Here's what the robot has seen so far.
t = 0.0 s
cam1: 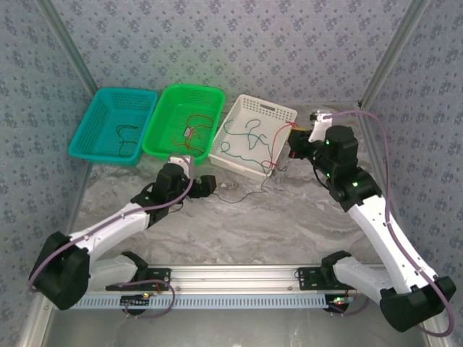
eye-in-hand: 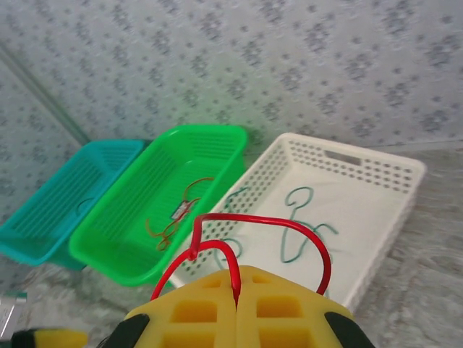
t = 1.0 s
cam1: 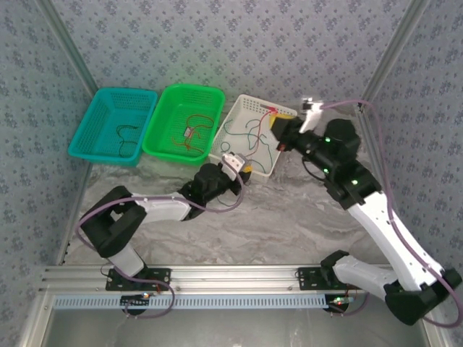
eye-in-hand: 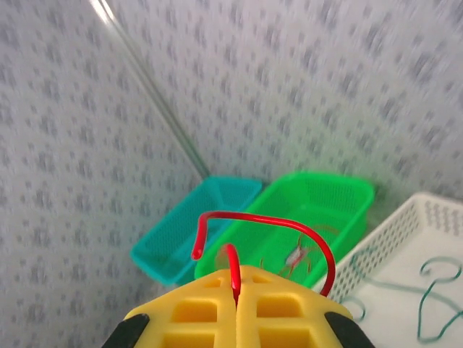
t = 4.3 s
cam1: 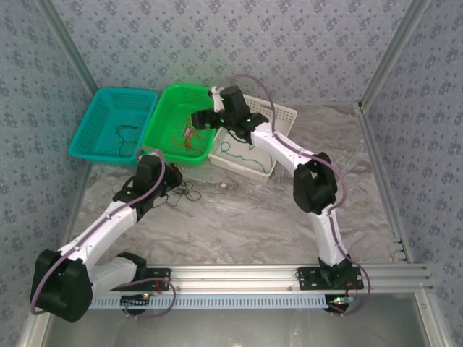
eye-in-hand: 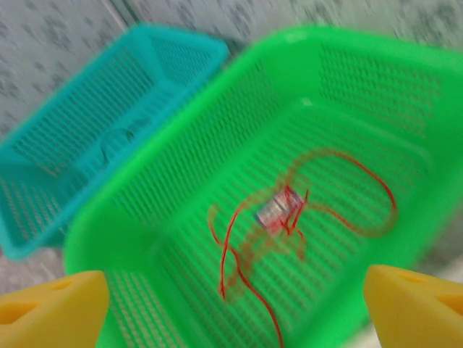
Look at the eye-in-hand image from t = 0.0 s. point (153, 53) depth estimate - 57.8 cm
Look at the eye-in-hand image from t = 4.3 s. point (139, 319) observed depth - 25.3 cm
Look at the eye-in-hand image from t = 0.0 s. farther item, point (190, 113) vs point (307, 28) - point (190, 113)
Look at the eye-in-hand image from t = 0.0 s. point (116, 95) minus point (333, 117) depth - 14.2 cm
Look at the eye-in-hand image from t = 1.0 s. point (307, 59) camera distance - 53.6 cm
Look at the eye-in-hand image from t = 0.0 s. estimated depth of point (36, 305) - 59.5 cm
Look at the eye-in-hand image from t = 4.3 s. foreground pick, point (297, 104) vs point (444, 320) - point (444, 320)
